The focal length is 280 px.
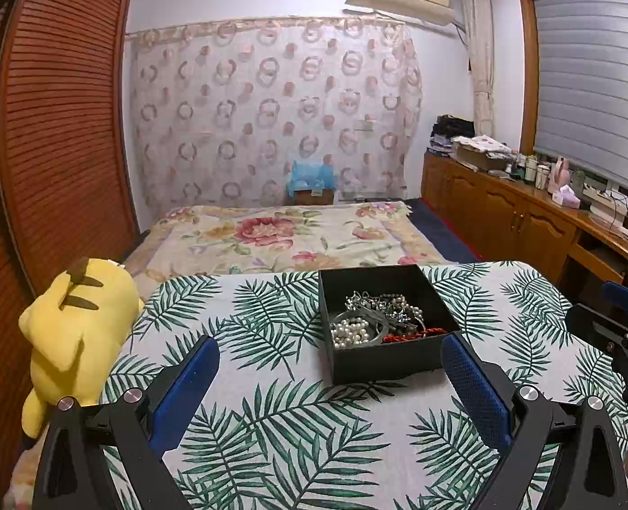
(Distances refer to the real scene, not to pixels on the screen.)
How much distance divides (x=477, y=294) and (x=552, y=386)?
191 mm

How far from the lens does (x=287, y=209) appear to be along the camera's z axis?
146.5 cm

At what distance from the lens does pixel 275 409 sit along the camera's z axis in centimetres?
22.8

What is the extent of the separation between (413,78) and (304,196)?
1.342 metres

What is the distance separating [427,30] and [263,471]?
8.972 feet

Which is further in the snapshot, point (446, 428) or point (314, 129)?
point (314, 129)

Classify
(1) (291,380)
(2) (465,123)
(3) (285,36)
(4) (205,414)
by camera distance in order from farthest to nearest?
(2) (465,123), (3) (285,36), (1) (291,380), (4) (205,414)

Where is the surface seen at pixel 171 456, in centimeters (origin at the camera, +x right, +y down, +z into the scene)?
(-13.0, 17.6, 17.2)

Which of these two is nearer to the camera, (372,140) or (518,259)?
(518,259)

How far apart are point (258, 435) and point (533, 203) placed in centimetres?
158.9

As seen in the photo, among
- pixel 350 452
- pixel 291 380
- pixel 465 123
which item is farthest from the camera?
pixel 465 123

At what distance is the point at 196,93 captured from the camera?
1.686 m

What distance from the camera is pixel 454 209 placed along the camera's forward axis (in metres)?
1.843

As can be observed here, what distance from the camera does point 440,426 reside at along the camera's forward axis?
0.655 feet

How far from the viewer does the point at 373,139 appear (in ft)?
6.721

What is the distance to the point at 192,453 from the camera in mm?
179

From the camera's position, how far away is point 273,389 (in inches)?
9.81

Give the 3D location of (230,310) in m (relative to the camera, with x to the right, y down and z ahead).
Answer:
(-0.112, 0.073, 0.354)

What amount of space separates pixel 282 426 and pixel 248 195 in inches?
81.93

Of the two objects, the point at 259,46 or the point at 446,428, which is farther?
the point at 259,46

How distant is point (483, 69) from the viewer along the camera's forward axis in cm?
151.2

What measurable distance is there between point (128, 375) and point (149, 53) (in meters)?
2.333

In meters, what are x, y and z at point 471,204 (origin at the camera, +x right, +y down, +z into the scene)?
(1.071, -0.350, 1.652)
